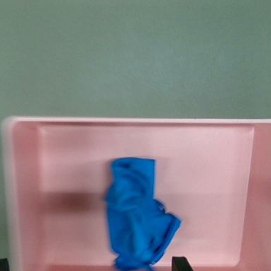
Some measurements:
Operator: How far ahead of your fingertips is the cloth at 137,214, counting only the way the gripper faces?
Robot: Estimated 17.3 centimeters.
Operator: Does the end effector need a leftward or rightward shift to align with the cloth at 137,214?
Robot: I'd say right.
